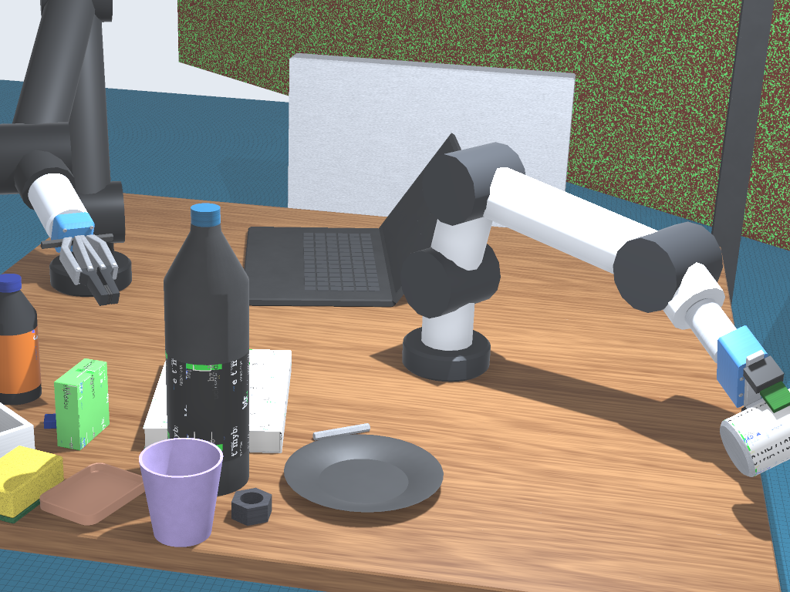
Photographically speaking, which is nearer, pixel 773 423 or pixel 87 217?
pixel 773 423

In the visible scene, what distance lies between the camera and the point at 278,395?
160.9 cm

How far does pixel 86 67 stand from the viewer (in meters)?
1.91

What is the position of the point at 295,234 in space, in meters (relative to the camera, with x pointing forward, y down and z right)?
(2.217, -0.101, -0.165)

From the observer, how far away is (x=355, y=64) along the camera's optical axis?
3269mm

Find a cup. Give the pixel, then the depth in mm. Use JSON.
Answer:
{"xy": [183, 496], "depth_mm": 1310}

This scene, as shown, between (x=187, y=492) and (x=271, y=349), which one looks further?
(x=271, y=349)

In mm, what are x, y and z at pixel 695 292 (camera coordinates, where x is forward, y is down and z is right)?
(1506, -4, 338)

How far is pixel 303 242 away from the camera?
218.2 centimetres

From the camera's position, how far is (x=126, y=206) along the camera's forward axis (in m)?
2.36

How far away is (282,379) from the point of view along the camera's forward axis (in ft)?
5.42

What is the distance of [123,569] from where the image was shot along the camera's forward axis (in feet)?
8.20

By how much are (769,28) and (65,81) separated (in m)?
1.29

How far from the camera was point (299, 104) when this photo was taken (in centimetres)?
332.9

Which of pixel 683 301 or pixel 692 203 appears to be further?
pixel 692 203

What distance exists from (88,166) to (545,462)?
2.687ft

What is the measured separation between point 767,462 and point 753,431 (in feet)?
0.12

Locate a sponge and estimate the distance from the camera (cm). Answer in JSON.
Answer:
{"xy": [26, 480], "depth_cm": 137.9}

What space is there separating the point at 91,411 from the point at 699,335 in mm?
695
